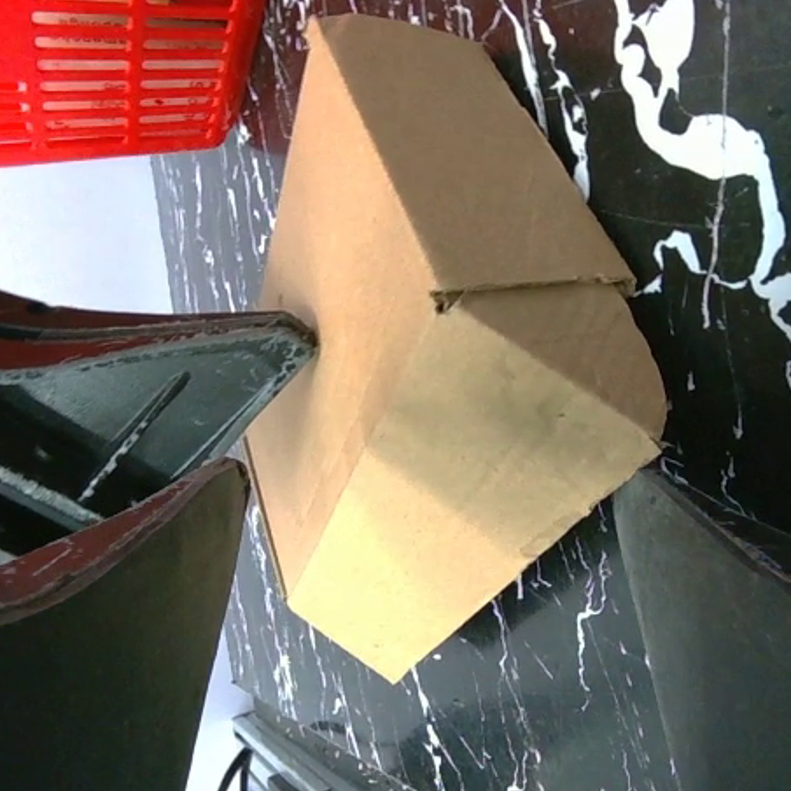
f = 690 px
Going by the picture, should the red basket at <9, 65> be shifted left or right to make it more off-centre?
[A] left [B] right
A

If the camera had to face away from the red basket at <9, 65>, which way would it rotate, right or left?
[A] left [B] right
B

